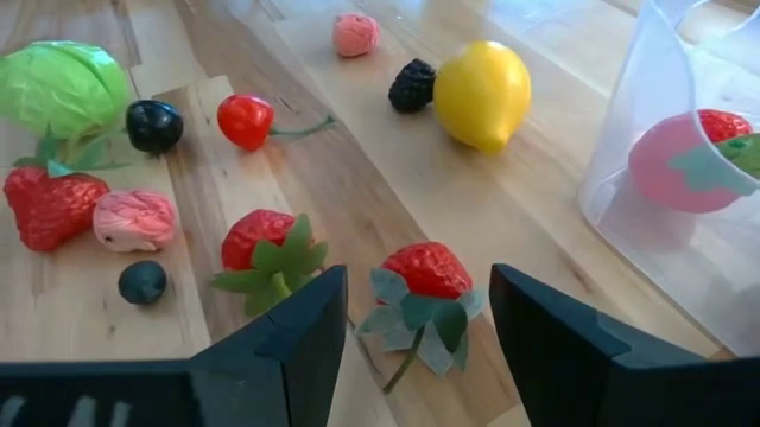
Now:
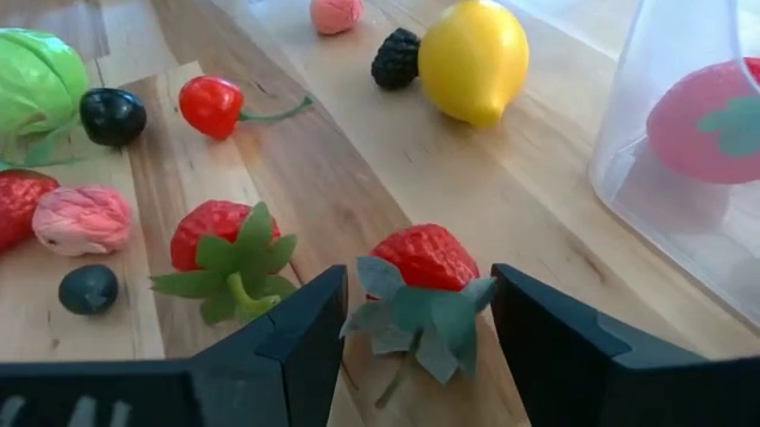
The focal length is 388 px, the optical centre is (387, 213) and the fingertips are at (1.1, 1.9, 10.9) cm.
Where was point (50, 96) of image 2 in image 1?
[98, 105]
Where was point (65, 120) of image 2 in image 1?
[109, 127]
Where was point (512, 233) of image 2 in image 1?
[511, 246]
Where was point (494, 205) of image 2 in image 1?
[497, 222]
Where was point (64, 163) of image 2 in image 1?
[112, 167]
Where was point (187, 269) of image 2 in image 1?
[239, 269]
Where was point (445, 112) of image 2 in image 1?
[455, 137]
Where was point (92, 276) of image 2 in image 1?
[146, 271]
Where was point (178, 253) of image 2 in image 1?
[231, 254]
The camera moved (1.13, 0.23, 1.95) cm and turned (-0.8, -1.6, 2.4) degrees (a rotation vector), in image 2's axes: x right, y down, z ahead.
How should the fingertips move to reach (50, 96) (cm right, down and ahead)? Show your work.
Same point in image 1: (98, 105)
Lens distortion: small
With the camera's turn undone = (98, 105) rotated by (0.8, 1.6, -2.4) degrees = (109, 113)
Shift in x = 109 - 50 = 59 px
Pixels from centre = 109 - 387 = -278 px
Depth = (focal length * move right - pixels from centre * move ahead) / shift = (388 * 1.13 - (-278) * 1.95) / 59 = (438.44 - (-542.1)) / 59 = 980.54 / 59 = 16.6 cm
Right of the camera ≈ -14.6 cm
Down from the camera ≈ -5.1 cm
From the fingertips = (right, down, depth) - fingertips = (-14.6, -5.1, 16.6) - (1.1, 1.9, 10.9) = (-15.7, -7.0, 5.7) cm
Would closing now pinch that exact spot? no
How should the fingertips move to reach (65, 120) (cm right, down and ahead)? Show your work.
Same point in image 1: (109, 127)
Lens distortion: small
With the camera's turn undone = (109, 127) rotated by (0.8, 1.6, -2.4) degrees = (121, 134)
Shift in x = 121 - 65 = 56 px
Pixels from centre = 121 - 387 = -266 px
Depth = (focal length * move right - pixels from centre * move ahead) / shift = (388 * 1.13 - (-266) * 1.95) / 56 = (438.44 - (-518.7)) / 56 = 957.14 / 56 = 17.1 cm
Right of the camera ≈ -14.4 cm
Down from the camera ≈ -4.2 cm
From the fingertips = (right, down, depth) - fingertips = (-14.4, -4.2, 17.1) - (1.1, 1.9, 10.9) = (-15.5, -6.1, 6.2) cm
Would closing now pinch that exact spot? no
